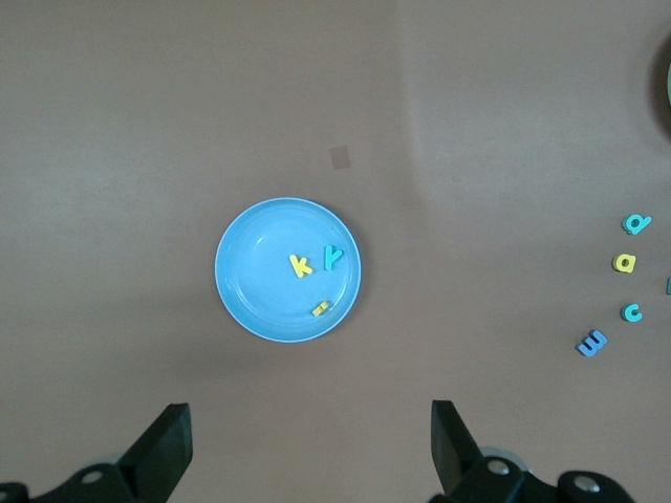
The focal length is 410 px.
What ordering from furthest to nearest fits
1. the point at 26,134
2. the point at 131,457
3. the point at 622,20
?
the point at 26,134 > the point at 622,20 > the point at 131,457

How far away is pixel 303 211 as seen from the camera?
555 mm

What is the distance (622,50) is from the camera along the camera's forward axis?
0.531 meters

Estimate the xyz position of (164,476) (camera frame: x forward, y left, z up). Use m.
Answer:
(0.127, 0.055, -0.069)

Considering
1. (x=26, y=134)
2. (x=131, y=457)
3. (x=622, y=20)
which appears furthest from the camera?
(x=26, y=134)

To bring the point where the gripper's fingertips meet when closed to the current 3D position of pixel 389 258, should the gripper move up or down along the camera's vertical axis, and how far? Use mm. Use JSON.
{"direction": "up", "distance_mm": 59}

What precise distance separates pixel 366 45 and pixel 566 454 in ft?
2.114

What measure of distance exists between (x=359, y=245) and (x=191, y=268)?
0.787 ft

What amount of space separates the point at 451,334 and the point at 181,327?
1.266 ft

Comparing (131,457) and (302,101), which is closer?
(131,457)

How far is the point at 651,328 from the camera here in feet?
1.859

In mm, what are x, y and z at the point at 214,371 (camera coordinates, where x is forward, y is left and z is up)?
(589, 181, -168)

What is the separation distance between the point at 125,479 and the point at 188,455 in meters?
0.043

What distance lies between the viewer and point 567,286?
22.23 inches

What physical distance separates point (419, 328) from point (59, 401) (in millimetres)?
544

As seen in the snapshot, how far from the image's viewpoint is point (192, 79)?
55.0 cm

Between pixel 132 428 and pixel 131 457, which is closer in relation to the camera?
pixel 131 457

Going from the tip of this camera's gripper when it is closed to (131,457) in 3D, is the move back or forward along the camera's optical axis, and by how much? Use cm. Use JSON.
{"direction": "back", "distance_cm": 4.9}

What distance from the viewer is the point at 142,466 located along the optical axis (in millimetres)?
114

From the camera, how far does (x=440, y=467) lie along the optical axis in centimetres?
13.7

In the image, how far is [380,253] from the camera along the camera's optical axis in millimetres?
567

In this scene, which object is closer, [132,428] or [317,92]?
[317,92]

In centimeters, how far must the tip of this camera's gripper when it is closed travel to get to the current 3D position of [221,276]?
41.8

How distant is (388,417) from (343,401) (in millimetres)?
70

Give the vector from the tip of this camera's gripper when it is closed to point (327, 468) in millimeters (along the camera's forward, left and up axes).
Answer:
(435, 6, -254)

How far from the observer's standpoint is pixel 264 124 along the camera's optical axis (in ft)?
1.815

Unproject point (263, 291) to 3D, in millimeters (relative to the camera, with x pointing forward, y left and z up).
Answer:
(570, 105, -50)
